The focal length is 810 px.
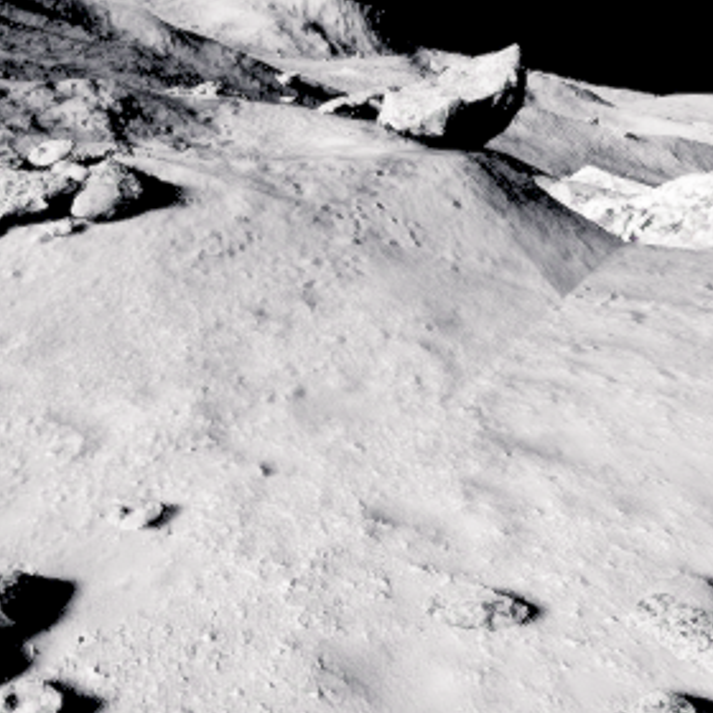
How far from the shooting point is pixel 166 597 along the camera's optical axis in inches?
254

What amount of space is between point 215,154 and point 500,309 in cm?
1314

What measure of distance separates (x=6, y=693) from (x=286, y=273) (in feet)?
32.3

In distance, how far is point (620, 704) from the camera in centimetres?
557

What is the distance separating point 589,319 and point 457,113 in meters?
12.0

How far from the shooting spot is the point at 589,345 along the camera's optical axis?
12.7 metres

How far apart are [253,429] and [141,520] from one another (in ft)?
7.23

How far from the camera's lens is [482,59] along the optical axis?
26.0 m

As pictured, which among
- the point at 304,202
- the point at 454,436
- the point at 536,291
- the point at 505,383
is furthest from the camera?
the point at 304,202

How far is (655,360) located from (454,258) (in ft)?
16.7

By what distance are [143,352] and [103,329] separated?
1075mm

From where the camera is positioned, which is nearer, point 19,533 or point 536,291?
point 19,533

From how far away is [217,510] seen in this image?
302 inches

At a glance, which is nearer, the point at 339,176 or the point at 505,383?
the point at 505,383

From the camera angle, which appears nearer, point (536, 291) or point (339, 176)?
point (536, 291)

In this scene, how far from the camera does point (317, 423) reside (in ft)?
31.3

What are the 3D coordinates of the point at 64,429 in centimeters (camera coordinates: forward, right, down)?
(911, -343, 85)

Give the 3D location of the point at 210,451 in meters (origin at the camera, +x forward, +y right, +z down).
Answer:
(8.67, -1.62, 1.04)

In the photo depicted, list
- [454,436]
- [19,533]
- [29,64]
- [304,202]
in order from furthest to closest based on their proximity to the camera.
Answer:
[29,64] > [304,202] > [454,436] > [19,533]

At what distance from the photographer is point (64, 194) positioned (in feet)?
49.9

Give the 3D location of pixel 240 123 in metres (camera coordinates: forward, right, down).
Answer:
(30.14, -4.44, -8.62)

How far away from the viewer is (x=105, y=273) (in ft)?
44.2

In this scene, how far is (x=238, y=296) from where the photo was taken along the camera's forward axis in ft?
43.4
